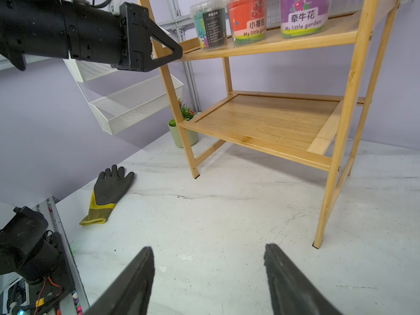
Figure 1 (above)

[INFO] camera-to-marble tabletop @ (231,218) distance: 41 cm.
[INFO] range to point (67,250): 44 cm.
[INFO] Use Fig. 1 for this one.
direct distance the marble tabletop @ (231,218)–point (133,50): 35 cm.
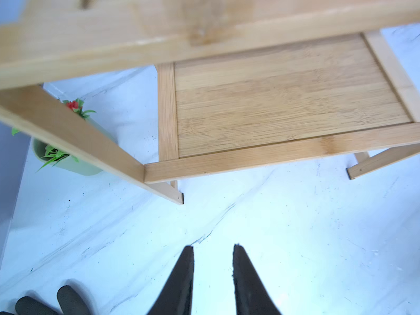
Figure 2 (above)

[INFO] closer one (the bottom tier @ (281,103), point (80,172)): The bottom tier @ (281,103).
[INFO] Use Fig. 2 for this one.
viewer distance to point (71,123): 10 cm.
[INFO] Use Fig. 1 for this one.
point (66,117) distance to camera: 60 cm.
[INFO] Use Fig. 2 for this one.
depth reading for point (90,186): 38 cm.
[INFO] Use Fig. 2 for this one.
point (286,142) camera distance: 19 cm.
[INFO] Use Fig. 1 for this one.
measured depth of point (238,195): 46 cm.
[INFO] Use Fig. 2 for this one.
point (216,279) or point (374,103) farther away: Point (216,279).
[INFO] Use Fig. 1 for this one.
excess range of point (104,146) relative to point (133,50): 50 cm.
